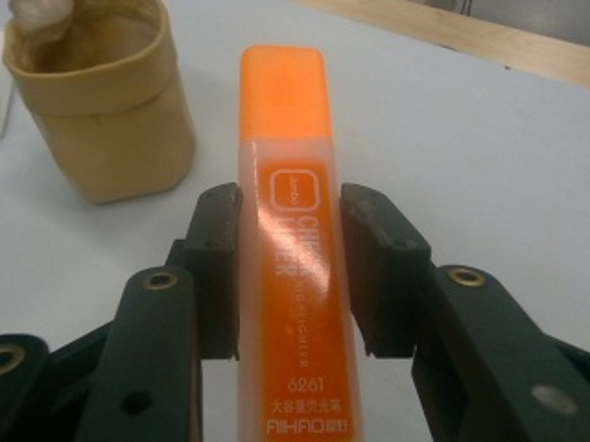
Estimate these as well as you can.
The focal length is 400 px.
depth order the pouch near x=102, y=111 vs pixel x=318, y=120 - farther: The pouch near x=102, y=111.
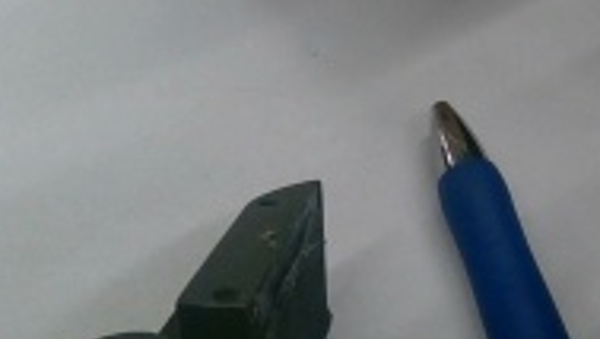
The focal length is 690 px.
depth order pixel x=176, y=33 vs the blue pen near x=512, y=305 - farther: Pixel x=176, y=33.
